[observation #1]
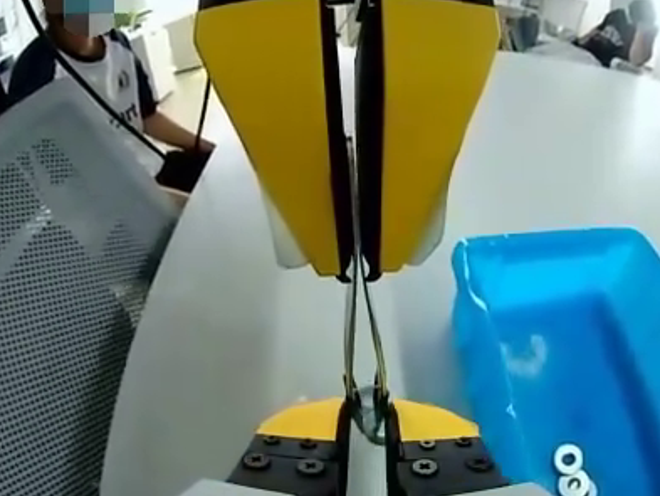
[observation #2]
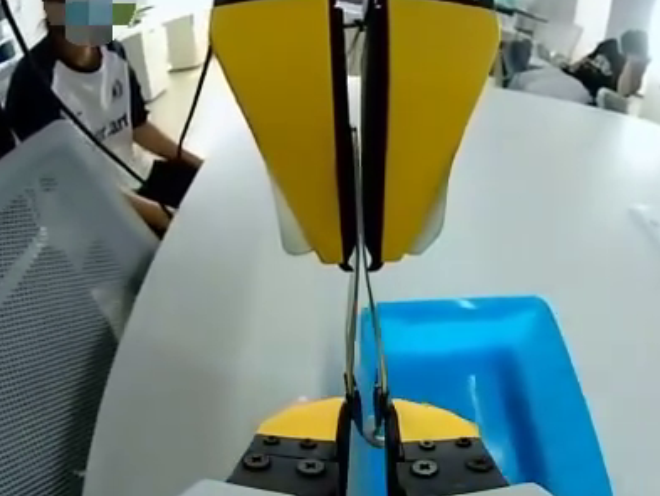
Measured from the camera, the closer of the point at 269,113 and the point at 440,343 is the point at 269,113.
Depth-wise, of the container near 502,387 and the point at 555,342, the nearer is the point at 555,342.
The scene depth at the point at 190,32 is 311.8 cm.
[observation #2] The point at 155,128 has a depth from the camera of 83.1 cm.
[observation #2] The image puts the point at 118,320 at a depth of 27.0 cm.
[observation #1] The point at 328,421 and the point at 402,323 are 10.7 cm apart.
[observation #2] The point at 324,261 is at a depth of 6.1 cm.
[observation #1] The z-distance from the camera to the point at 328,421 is 8.9 cm.
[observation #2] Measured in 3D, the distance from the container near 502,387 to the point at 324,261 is 20.5 cm.
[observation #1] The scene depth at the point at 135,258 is 24.3 cm.
